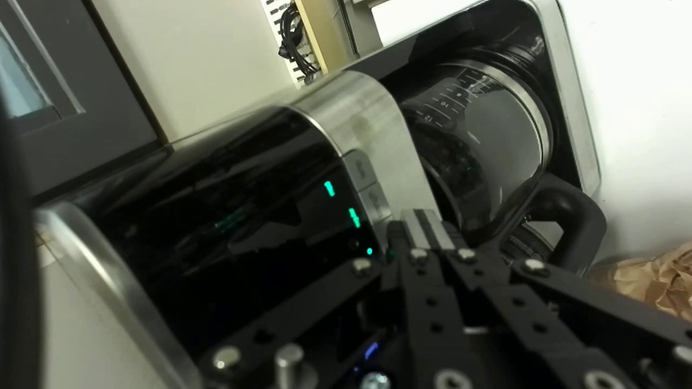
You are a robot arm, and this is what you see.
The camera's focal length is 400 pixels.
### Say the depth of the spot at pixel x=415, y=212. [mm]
168mm

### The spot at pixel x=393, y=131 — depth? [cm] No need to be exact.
18cm

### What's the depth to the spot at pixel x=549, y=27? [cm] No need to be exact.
29cm

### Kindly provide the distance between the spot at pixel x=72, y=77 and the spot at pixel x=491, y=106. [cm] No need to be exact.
37cm

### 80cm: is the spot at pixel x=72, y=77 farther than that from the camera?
No

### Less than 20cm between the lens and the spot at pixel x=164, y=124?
No

